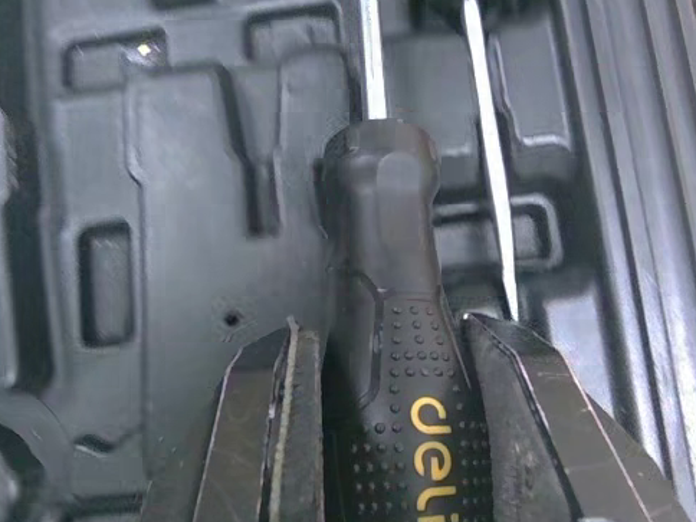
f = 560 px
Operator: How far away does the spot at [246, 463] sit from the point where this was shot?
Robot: 6.1 centimetres
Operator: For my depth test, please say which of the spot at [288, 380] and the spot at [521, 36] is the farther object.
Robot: The spot at [521, 36]
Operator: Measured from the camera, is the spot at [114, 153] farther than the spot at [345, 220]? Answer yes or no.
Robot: Yes
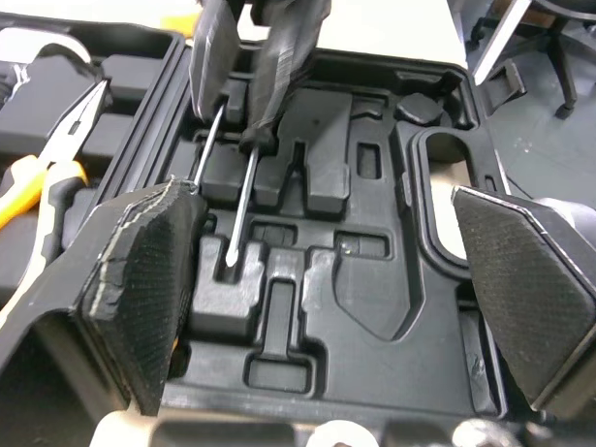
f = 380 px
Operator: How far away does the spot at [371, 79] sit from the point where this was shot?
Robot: 26.5 centimetres
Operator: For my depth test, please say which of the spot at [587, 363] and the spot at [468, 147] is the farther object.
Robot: The spot at [468, 147]
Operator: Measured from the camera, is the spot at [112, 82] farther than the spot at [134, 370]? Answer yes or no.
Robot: Yes
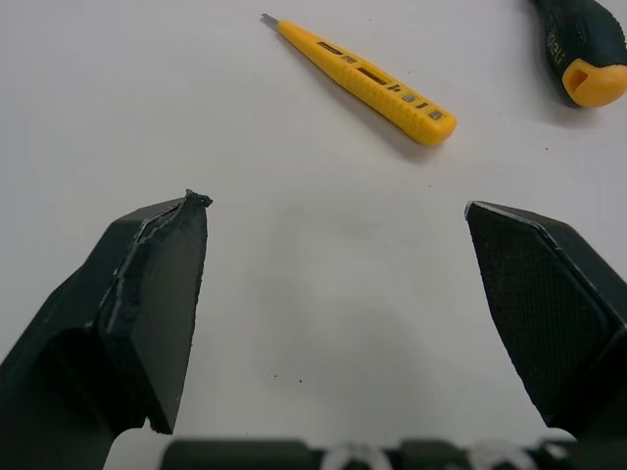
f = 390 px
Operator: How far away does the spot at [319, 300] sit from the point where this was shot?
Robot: 13.1 centimetres
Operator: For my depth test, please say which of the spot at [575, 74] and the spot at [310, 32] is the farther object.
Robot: The spot at [310, 32]
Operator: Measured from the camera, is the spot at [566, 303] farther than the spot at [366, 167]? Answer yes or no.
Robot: No
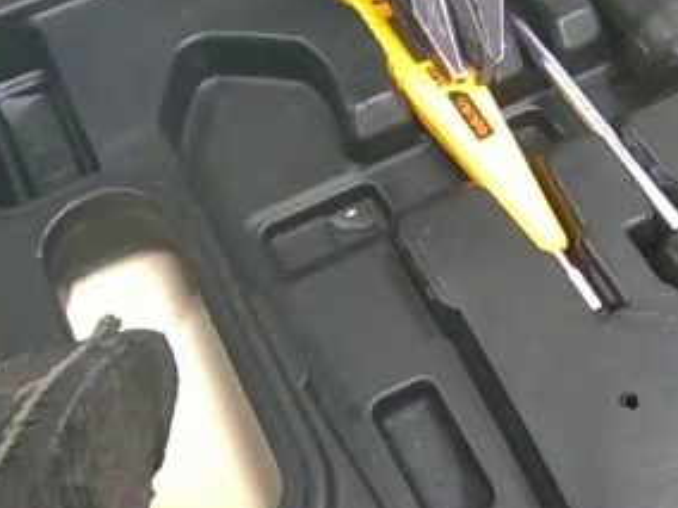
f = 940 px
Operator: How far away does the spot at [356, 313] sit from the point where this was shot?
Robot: 19.2 centimetres
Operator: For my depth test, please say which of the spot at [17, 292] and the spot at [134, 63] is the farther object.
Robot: The spot at [134, 63]
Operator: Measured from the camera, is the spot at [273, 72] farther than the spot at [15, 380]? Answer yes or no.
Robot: Yes
